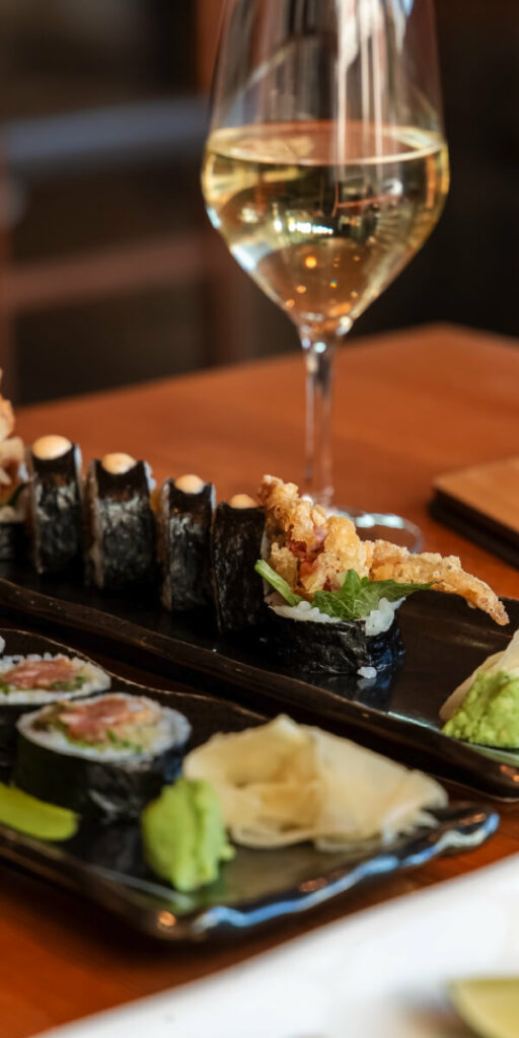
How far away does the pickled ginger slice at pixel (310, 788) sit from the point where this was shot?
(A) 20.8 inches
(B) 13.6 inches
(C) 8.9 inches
A
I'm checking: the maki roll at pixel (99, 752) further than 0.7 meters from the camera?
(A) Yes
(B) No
B
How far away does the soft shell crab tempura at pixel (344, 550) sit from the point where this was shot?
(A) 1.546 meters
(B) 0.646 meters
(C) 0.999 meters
B
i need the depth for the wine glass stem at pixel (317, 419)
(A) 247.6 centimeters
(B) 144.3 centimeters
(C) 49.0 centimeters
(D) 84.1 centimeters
D
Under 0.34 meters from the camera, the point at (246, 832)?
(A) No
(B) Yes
A
